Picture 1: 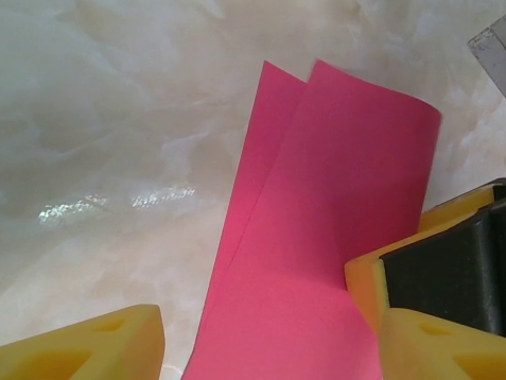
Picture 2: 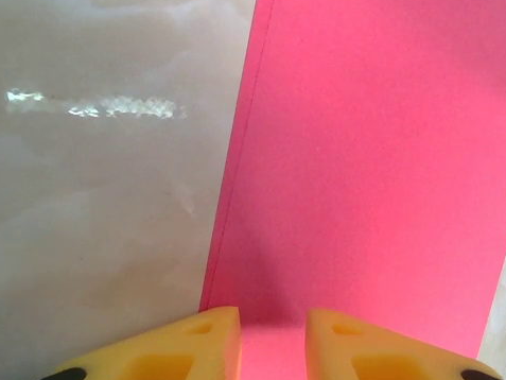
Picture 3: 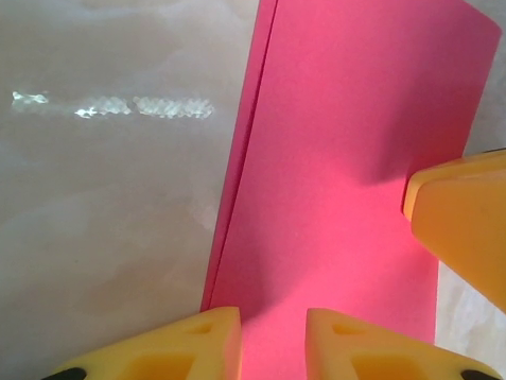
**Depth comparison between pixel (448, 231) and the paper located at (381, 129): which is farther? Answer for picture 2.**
Pixel (448, 231) is farther.

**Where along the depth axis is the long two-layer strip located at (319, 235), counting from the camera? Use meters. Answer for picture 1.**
Its depth is about 0.196 m.

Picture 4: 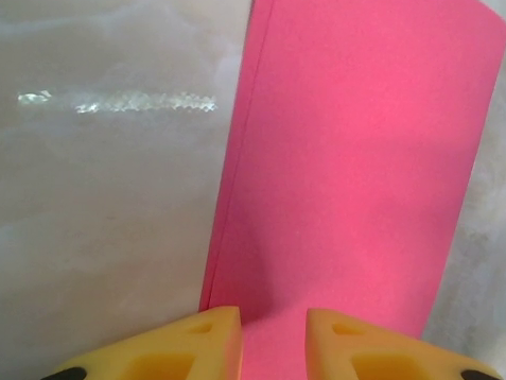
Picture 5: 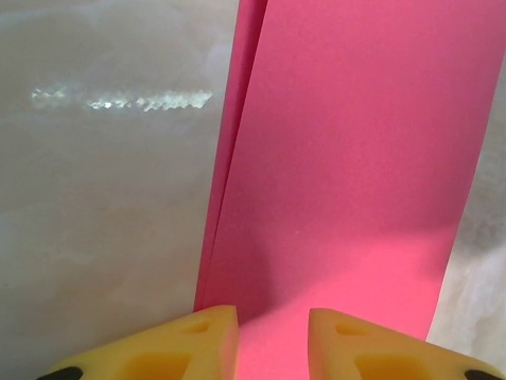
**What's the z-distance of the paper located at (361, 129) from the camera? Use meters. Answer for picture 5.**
I'd estimate 0.107 m.

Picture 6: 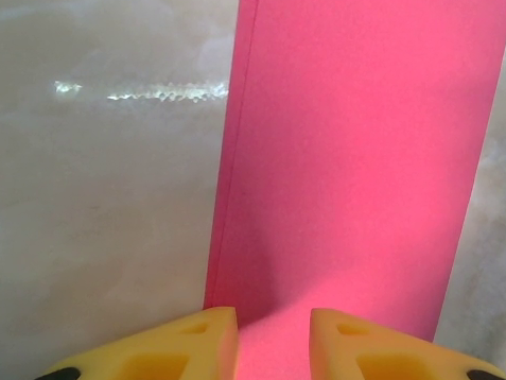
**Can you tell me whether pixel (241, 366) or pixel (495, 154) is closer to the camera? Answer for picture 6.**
Pixel (241, 366) is closer to the camera.

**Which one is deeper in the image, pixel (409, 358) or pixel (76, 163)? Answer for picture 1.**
Farther: pixel (76, 163)

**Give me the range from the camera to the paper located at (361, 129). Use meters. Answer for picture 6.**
Around 0.104 m.

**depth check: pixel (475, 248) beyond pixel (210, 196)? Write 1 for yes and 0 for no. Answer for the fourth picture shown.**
1

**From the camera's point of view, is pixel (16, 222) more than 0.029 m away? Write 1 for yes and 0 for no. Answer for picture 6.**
1

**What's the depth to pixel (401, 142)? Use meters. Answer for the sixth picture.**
0.114 m, roughly.

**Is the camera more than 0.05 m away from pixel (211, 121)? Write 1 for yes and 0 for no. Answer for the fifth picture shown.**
1

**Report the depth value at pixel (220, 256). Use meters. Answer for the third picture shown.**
I'd estimate 0.089 m.

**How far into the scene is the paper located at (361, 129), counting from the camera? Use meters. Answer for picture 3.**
It's roughly 0.108 m from the lens.

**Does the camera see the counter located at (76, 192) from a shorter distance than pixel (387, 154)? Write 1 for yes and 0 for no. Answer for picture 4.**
1

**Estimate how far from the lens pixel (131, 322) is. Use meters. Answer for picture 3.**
It's about 0.080 m away.

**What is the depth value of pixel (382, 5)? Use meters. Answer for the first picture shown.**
Roughly 0.225 m.

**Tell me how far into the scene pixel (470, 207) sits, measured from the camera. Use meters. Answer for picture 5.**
0.155 m.

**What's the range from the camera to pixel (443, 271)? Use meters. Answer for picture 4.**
0.159 m, roughly.

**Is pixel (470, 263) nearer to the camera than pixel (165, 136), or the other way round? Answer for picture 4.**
That would be pixel (165, 136).

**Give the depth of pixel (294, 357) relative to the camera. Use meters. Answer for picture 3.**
Maybe 0.111 m.

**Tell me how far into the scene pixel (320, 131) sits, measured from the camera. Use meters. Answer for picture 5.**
Close to 0.099 m.

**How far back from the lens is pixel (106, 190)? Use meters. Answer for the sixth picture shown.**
Maybe 0.073 m.

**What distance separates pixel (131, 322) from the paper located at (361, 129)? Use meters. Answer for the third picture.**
They're about 0.071 m apart.

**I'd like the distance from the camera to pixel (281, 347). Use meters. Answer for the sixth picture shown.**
Looks like 0.107 m.

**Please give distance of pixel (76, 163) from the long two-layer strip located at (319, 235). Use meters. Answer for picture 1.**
Around 0.109 m, point to point.

